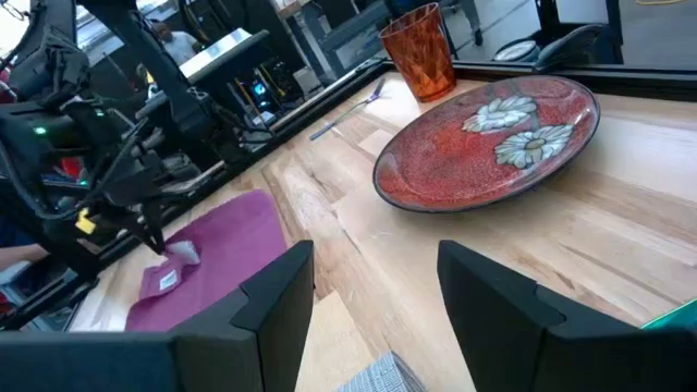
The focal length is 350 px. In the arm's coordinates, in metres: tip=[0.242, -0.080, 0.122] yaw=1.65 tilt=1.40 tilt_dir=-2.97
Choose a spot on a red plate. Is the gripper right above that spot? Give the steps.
Red plate: pixel (482, 147)
Where the gripper would land: below the image
Offset right in the image ~ 0.080 m
Offset up in the image ~ 0.248 m
Image right, in the arm's axes = (cos(yaw), sin(yaw)) = (cos(1.65), sin(1.65)) = (-0.079, 0.997)
Image up, in the arm's axes = (-sin(yaw), cos(yaw)) = (-0.997, -0.079)
Move = offset right * image right + offset up * image up = 0.080 * (-0.079, 0.997) + 0.248 * (-0.997, -0.079) = (-0.254, 0.060) m
Goal = tip + move = (0.242, -0.080) + (-0.254, 0.060) = (-0.012, -0.020) m
Distance to move = sqrt((-0.254)**2 + 0.060**2) = 0.261 m
Lined up (within 0.02 m)? 0.261 >= 0.02, so no
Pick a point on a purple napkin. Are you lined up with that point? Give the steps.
Purple napkin: pixel (235, 234)
Where the gripper would land: below the image
Offset right in the image ~ -0.267 m
Offset up in the image ~ 0.326 m
Image right, in the arm's axes = (cos(yaw), sin(yaw)) = (cos(1.65), sin(1.65)) = (-0.079, 0.997)
Image up, in the arm's axes = (-sin(yaw), cos(yaw)) = (-0.997, -0.079)
Move = offset right * image right + offset up * image up = -0.267 * (-0.079, 0.997) + 0.326 * (-0.997, -0.079) = (-0.304, -0.292) m
Goal = tip + move = (0.242, -0.080) + (-0.304, -0.292) = (-0.062, -0.372) m
Distance to move = sqrt((-0.304)**2 + (-0.292)**2) = 0.422 m
Lined up (within 0.02 m)? 0.422 >= 0.02, so no
